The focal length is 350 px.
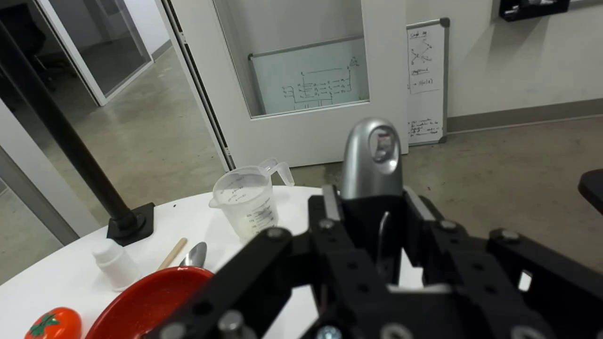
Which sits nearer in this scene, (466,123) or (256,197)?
(256,197)

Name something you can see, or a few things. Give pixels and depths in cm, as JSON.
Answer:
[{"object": "black spoon", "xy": [369, 174], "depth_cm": 15.3}]

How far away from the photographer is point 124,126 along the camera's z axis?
2.990 meters

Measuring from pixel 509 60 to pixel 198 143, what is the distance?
1.916 m

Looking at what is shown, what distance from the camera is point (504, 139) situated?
1.825m

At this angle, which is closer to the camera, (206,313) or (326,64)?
(206,313)

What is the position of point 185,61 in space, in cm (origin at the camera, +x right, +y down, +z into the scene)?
(-54.9, -51.6, 164.9)

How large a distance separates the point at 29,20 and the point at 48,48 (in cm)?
52.5

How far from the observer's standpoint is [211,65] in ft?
5.390

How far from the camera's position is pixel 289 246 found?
116 mm

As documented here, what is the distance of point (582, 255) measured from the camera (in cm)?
124.5

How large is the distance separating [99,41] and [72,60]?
61.0 centimetres

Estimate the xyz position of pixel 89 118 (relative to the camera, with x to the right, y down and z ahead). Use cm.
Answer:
(-205.2, -49.3, 335.5)

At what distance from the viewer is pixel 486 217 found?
1457 mm

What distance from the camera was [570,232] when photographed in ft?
4.347

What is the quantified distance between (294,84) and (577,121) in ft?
4.889

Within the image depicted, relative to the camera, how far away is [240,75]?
5.571ft
